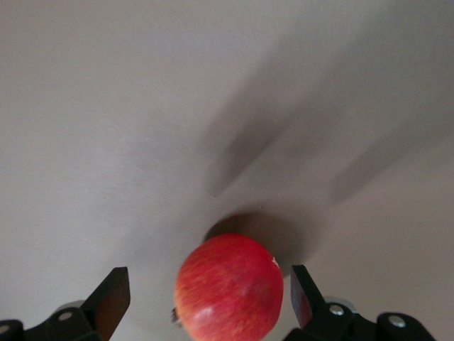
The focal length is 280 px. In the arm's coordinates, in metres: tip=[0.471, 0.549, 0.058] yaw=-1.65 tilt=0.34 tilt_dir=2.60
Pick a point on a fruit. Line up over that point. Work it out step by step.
Fruit: pixel (228, 288)
Where the gripper would land: (212, 265)
Offset right in the image ≈ 0.012 m
Offset up in the image ≈ -0.006 m
Image right, in the arm's axes = (cos(yaw), sin(yaw)) = (cos(-1.65), sin(-1.65)) = (-0.079, -0.997)
Image up, in the arm's axes = (-sin(yaw), cos(yaw)) = (0.997, -0.079)
Move = offset right × image right + offset up × image up = 0.012 × (-0.079, -0.997) + (-0.006) × (0.997, -0.079) = (-0.007, -0.011) m
Target = tip + move = (0.471, 0.549) + (-0.007, -0.011) = (0.464, 0.538) m
Length of the move = √((-0.007)² + (-0.011)²) = 0.013 m
Lined up to begin with (within 0.02 m)? 0.013 < 0.02, so yes
